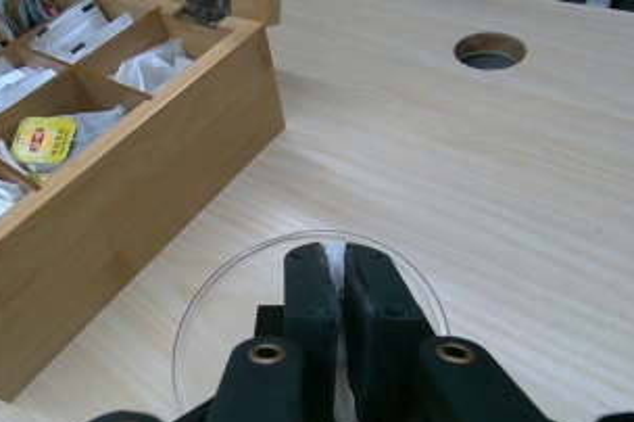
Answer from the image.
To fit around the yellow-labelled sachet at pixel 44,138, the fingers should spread 3.1cm.
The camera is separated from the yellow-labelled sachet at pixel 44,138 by 24.1cm.
